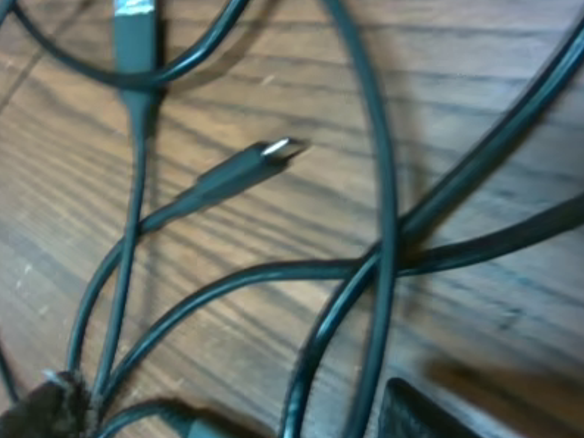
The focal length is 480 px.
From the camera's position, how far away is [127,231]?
0.504ft

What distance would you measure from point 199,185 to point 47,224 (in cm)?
8.7

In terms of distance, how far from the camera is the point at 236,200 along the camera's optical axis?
0.441 feet

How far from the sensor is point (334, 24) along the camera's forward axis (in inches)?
4.59

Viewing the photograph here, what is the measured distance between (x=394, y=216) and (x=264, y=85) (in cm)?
5.0

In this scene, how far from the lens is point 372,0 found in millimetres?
112

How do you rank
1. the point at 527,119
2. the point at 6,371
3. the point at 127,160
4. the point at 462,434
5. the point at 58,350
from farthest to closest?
the point at 6,371 > the point at 58,350 > the point at 127,160 > the point at 527,119 > the point at 462,434

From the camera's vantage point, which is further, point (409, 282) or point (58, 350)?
point (58, 350)

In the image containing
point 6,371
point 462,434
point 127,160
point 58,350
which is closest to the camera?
point 462,434

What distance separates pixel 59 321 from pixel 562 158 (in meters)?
0.177

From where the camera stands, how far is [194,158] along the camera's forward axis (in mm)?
142

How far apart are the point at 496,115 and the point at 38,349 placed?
192mm

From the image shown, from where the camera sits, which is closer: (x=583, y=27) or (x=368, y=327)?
(x=583, y=27)

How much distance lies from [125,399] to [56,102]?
11.5 cm

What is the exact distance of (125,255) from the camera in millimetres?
154

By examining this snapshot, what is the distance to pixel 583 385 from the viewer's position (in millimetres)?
95

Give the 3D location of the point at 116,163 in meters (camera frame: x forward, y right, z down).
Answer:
(0.160, -0.061, -0.019)

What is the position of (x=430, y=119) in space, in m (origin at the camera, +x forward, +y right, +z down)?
(0.107, 0.029, -0.021)

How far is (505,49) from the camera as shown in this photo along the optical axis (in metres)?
0.099

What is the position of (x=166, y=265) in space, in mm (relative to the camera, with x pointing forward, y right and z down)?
(150, -40, 15)

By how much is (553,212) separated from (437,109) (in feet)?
0.100

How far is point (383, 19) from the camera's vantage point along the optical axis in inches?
4.36

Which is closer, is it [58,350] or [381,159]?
[381,159]
